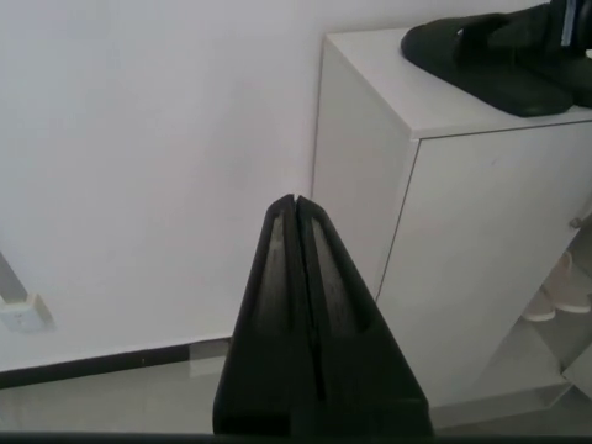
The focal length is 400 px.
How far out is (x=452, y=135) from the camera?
36.0 cm

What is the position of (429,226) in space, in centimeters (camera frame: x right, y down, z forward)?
(13.6, 0.5, 42.7)

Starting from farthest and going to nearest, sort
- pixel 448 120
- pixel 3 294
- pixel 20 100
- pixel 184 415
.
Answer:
1. pixel 184 415
2. pixel 3 294
3. pixel 20 100
4. pixel 448 120

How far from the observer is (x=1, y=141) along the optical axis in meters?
0.552

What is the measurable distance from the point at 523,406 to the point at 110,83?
111.2 centimetres

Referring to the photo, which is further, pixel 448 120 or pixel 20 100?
pixel 20 100

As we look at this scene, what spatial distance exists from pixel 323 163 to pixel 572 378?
0.717 m

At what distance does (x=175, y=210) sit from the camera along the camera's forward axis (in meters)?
0.705

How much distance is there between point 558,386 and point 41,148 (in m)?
1.126

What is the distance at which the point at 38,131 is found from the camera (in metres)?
0.556

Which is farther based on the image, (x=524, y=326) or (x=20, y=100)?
(x=524, y=326)

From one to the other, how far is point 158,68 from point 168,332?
0.621 m

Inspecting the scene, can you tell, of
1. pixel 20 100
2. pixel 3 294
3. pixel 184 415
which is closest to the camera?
pixel 20 100

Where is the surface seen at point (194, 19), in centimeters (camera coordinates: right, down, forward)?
(-13.3, -26.3, 51.7)

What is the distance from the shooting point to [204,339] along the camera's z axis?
97.8 cm

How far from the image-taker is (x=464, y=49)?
16.99 inches

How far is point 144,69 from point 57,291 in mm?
494

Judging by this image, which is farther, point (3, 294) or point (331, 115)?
point (3, 294)

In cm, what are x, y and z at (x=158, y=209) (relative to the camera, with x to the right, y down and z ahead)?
(-24.3, -2.2, 69.5)

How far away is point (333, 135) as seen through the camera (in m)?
0.571

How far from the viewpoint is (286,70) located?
1.940 feet

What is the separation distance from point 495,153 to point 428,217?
83 millimetres

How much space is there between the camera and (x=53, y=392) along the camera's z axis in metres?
0.931
